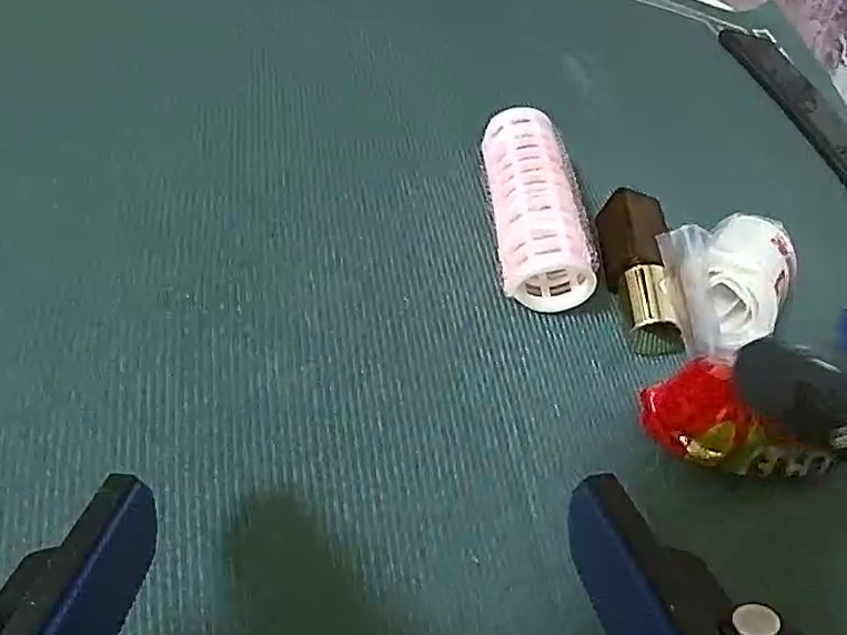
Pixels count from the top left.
[request] Is the pink hair roller small enough across to fit a 1.6 cm opening?
[reply] no
